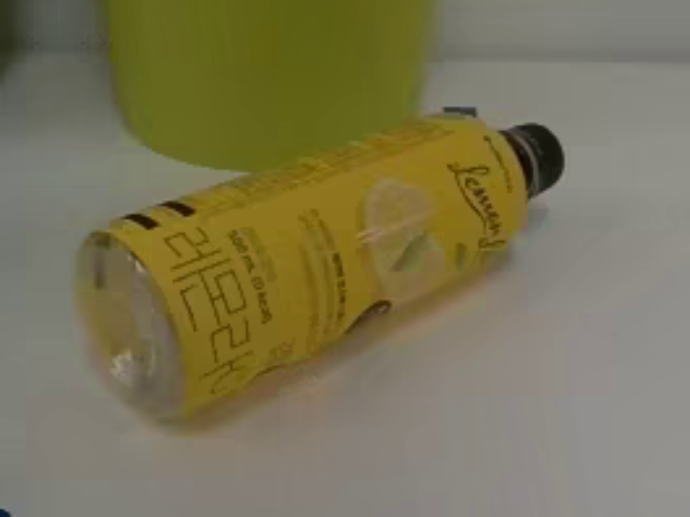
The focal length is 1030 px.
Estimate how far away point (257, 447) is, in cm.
31.7
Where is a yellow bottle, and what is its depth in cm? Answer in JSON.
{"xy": [192, 301], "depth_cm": 29.4}
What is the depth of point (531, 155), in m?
0.416
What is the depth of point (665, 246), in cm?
44.6
